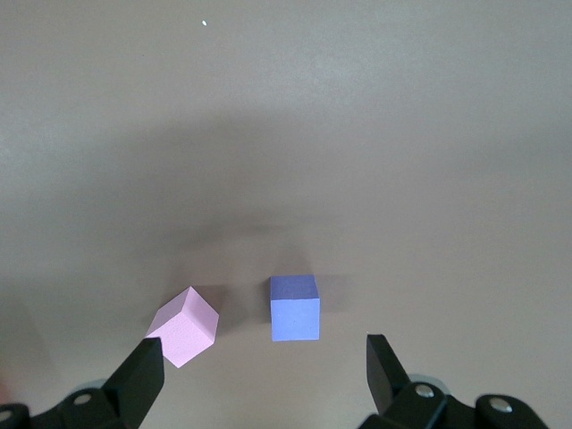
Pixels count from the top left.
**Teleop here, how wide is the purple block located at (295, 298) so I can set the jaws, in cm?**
About 5.9 centimeters, judging by the image.

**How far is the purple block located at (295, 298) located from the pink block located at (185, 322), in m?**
approx 0.135 meters

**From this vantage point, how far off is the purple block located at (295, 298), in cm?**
Around 41.9 centimeters.

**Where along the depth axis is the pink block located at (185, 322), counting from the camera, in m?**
That's 0.413 meters.

